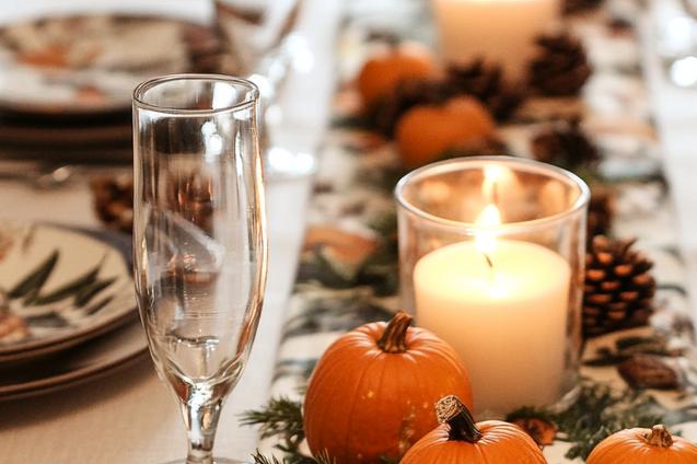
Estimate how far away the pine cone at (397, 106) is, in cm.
140.8
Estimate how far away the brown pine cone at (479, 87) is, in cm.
145.9
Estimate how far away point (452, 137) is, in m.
1.351
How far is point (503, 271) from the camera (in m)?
0.983
